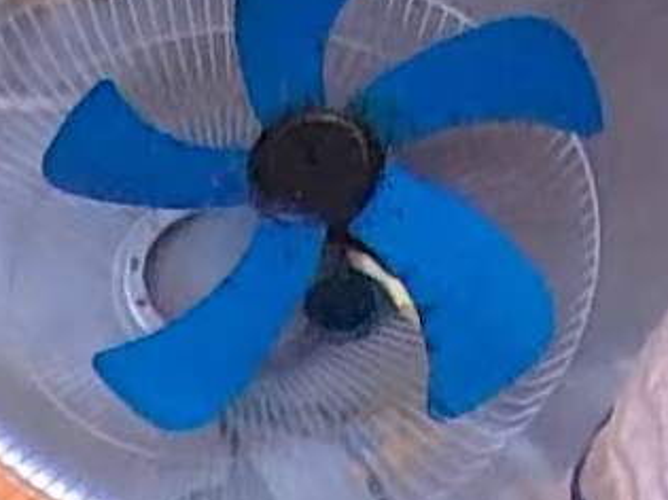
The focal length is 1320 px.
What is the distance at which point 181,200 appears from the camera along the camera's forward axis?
2.670 ft

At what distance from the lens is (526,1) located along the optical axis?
105.1 cm

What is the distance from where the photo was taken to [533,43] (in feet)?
2.552

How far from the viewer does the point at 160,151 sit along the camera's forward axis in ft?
2.741

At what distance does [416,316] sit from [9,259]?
0.245 meters

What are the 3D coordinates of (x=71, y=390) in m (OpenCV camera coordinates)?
(-0.150, 0.080, 0.757)

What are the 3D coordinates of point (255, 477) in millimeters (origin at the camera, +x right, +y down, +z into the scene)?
(-42, 123, 721)

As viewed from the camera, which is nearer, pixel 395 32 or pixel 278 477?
pixel 278 477

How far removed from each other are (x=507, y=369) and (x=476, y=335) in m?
0.027

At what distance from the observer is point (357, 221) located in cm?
77.4

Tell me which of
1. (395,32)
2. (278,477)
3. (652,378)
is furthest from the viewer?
(395,32)

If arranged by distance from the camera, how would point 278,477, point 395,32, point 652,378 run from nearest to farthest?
point 652,378, point 278,477, point 395,32

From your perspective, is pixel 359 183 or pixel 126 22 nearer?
pixel 359 183

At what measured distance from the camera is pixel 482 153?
0.780m

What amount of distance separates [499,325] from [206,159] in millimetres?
221

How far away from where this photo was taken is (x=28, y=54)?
33.60 inches

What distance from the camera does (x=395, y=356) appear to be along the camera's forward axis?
29.32 inches

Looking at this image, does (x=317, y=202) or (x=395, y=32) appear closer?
(x=317, y=202)

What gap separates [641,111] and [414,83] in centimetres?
36.9

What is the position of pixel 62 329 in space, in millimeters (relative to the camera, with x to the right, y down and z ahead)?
(-159, 47, 780)

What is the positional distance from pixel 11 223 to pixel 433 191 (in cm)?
25.4

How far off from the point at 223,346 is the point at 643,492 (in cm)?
50.4

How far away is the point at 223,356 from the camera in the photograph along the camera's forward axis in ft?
2.477
